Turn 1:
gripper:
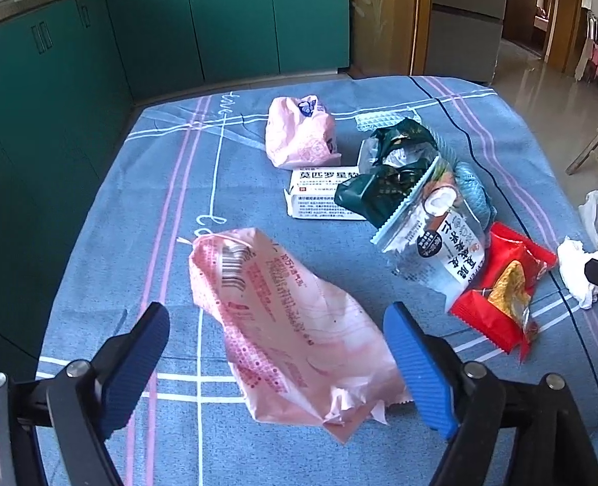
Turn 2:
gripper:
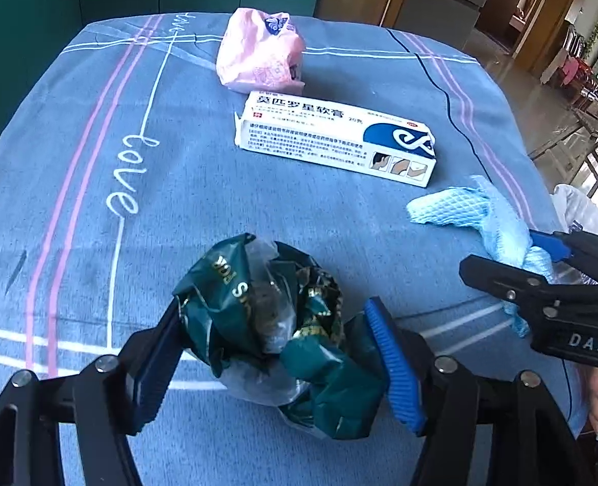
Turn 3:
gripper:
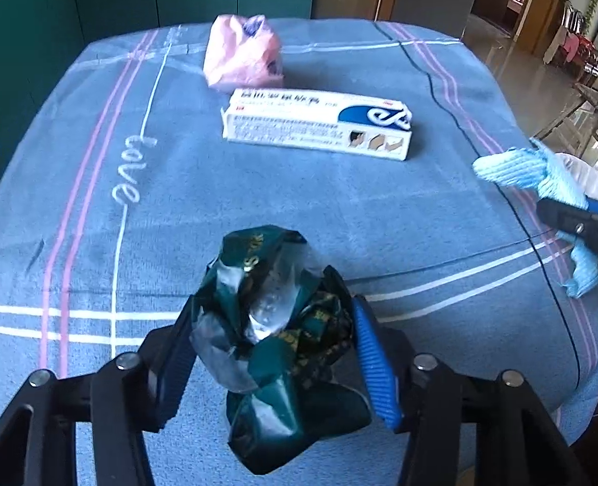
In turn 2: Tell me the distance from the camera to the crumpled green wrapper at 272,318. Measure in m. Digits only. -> 0.092
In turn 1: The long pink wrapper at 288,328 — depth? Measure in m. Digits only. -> 0.141
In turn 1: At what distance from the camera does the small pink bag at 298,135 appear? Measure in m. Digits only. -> 0.255
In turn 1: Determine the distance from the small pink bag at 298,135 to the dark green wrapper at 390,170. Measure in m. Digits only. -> 0.096
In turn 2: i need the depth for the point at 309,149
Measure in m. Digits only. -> 0.195
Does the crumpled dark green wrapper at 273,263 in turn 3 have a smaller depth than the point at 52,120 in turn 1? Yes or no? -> yes
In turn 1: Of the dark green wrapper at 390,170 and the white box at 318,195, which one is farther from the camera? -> white box
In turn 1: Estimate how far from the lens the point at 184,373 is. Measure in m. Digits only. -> 0.174
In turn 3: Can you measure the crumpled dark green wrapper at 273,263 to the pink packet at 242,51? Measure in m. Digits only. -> 0.186
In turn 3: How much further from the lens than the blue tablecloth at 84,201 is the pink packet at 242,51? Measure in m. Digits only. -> 0.033
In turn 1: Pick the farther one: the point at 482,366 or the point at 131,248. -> point at 131,248
